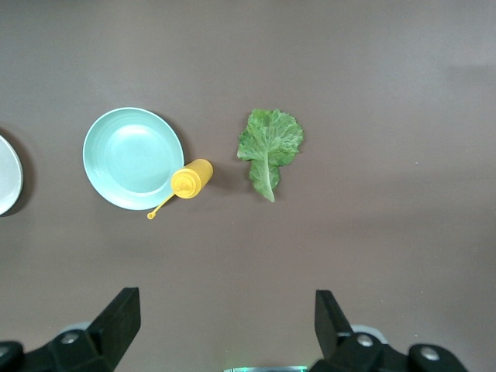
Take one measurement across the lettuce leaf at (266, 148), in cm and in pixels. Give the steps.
Real size: about 14.1 cm
Opposite edges: (251, 179), (285, 112)
Size in the image = sqrt((285 - 251)^2 + (179 - 112)^2) = 75 px
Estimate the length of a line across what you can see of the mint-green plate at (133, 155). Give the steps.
Real size: about 19.9 cm
Opposite edges: (112, 202), (151, 112)
Size in the image = sqrt((151 - 112)^2 + (202 - 112)^2) = 98 px
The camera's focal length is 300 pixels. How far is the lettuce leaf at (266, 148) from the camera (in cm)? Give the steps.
Depth = focal length * real size / size in the image = 300 * 14.1 / 75 = 56.4 cm
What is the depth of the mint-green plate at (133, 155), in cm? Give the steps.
Depth = focal length * real size / size in the image = 300 * 19.9 / 98 = 60.9 cm
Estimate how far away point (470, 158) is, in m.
0.574
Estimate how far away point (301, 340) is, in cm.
67.8
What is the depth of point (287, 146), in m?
0.569
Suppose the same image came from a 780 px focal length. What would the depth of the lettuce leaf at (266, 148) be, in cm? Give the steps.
Depth = focal length * real size / size in the image = 780 * 14.1 / 75 = 146.6 cm
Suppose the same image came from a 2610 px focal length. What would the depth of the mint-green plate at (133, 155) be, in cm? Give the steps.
Depth = focal length * real size / size in the image = 2610 * 19.9 / 98 = 530.0 cm
